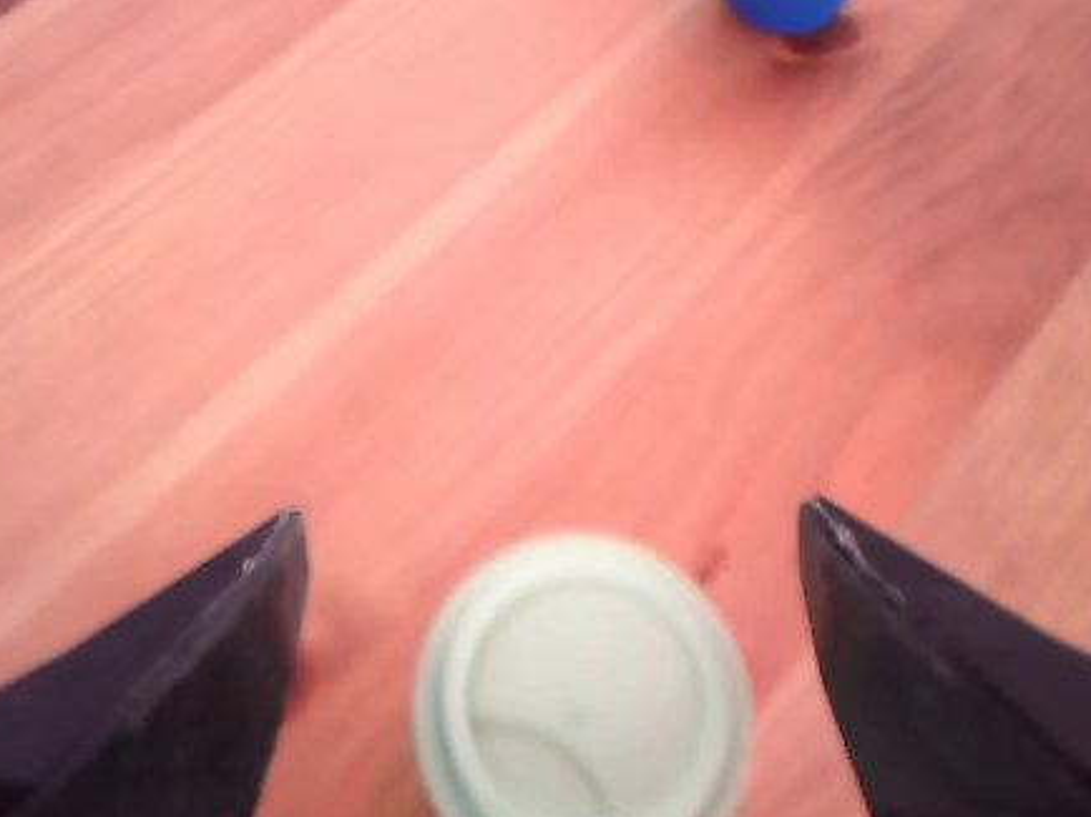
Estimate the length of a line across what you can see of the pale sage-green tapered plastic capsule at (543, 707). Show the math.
Physical size ≈ 3.6 cm
Edges: (413, 707), (750, 707)
Size in pixels = 750 - 413 = 337 px
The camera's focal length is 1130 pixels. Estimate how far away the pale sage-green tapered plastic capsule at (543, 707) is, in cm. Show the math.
Depth = focal length · physical size / size in pixels = 1130 · 3.6 / 337 = 12.1 cm
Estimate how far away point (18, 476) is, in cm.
17.6
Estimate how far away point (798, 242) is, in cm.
20.1
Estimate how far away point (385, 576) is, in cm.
16.9
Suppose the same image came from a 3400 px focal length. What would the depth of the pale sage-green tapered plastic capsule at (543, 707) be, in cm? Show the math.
Depth = focal length · physical size / size in pixels = 3400 · 3.6 / 337 = 36.3 cm
